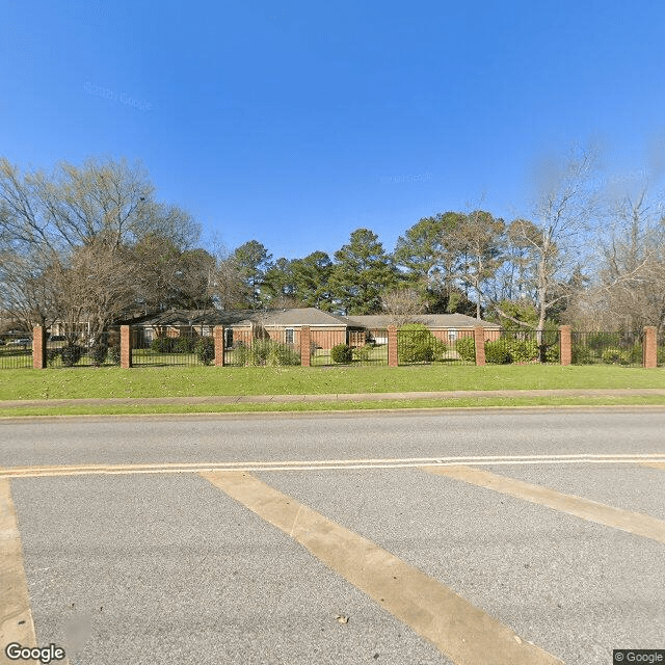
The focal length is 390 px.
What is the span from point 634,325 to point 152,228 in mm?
39651

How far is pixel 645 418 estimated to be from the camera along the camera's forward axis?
29.0 feet

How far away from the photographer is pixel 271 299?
70938 mm

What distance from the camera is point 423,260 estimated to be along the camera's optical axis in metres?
61.0

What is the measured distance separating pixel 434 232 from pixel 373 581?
61.4m

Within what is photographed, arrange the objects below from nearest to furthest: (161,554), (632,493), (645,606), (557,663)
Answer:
(557,663) < (645,606) < (161,554) < (632,493)

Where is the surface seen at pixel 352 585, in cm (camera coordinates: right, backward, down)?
(15, -283, 182)

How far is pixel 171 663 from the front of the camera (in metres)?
2.21

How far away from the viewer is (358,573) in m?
2.98

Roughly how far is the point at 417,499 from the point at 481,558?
1.19 meters

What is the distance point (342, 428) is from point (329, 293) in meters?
60.5

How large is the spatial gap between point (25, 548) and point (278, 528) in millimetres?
2143

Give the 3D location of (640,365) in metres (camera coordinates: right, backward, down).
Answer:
(15.92, -20.31, 1.69)

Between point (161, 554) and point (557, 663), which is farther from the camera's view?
point (161, 554)

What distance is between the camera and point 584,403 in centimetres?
1022

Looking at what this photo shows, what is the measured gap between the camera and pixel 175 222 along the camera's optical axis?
38.5 m

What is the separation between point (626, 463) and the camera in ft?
17.9

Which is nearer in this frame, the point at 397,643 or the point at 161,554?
the point at 397,643

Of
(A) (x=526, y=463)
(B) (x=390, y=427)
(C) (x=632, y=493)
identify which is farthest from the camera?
(B) (x=390, y=427)

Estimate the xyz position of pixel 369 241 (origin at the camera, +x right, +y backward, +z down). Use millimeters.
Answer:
(5931, -63219, -14618)

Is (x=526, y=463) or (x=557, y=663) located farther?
(x=526, y=463)

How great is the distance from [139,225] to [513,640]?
39.4m

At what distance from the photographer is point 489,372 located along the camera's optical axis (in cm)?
1659
